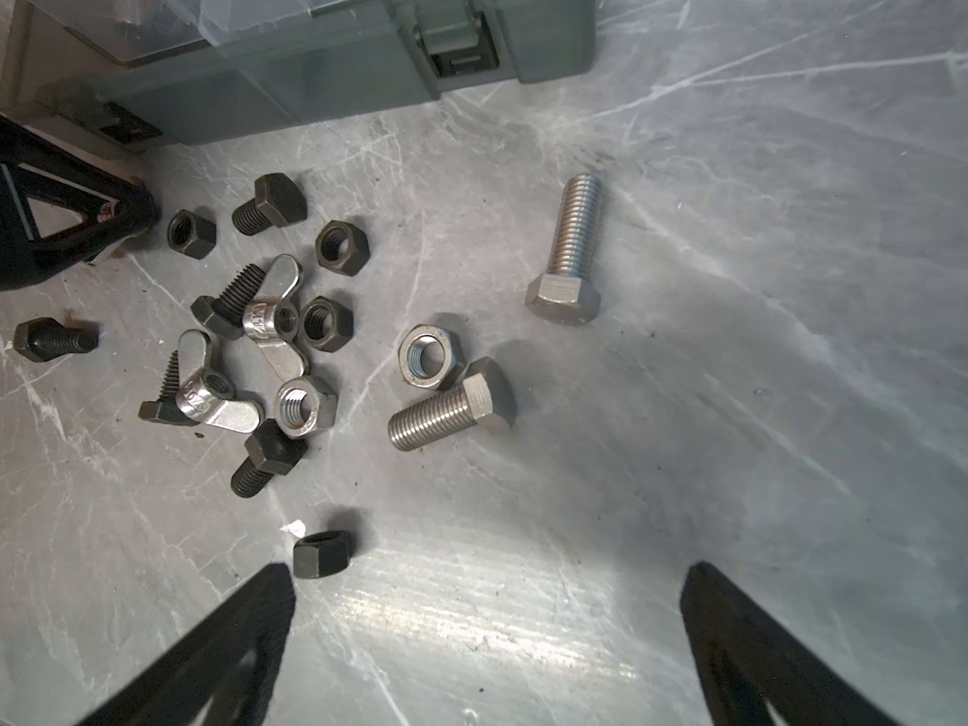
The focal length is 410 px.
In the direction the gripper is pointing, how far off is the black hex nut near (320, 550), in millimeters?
approximately 48 mm

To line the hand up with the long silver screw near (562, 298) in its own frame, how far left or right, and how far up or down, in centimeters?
right: 2.7 cm, up: 4.1 cm

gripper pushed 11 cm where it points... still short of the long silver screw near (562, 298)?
no

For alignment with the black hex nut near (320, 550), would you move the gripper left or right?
left

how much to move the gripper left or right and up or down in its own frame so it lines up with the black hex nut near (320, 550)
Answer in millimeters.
left: 63 mm, down: 48 mm

